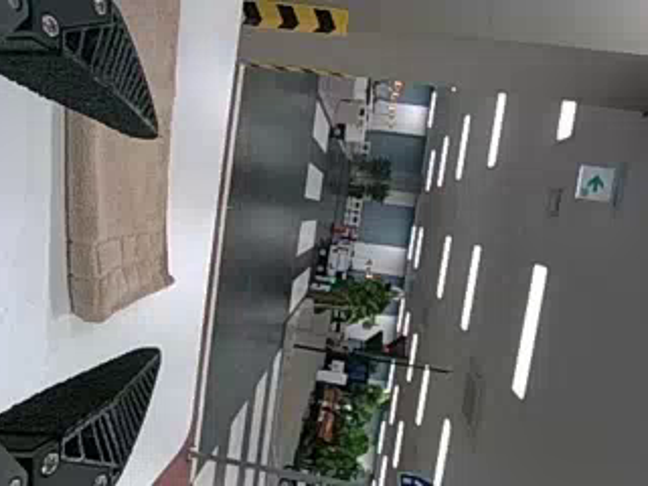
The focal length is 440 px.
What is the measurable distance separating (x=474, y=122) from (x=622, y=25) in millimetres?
6368

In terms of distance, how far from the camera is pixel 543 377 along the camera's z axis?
12.214 ft

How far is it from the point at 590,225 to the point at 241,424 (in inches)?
153.37

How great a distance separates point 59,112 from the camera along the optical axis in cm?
33.6

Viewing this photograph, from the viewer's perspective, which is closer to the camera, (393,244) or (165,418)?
(165,418)

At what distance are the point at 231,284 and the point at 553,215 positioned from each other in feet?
9.66

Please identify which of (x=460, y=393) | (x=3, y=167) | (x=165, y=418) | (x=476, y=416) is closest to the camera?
(x=3, y=167)

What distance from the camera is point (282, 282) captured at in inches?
239.18

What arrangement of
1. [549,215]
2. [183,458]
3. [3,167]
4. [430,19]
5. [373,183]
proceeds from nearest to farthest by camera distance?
[3,167]
[430,19]
[183,458]
[549,215]
[373,183]

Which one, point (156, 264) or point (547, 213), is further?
point (547, 213)

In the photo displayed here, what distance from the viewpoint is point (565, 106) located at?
394.7 centimetres

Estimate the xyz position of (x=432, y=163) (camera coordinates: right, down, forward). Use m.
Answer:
(2.974, -2.196, 12.002)

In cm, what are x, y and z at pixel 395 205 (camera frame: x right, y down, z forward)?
(202.5, -105.6, 1235.1)

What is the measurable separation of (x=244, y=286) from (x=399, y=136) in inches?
359.06

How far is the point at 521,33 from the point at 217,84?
76.57 inches

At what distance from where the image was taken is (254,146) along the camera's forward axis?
389.0 centimetres

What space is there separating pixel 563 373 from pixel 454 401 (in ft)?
11.75

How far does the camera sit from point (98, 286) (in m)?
0.38

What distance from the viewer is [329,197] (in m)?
10.29

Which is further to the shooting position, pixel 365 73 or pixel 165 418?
pixel 365 73

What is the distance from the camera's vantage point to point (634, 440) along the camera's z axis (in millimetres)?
2444

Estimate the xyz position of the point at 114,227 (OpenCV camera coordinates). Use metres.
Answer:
(-0.194, -0.014, 0.409)

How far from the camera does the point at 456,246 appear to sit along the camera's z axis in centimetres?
816.9
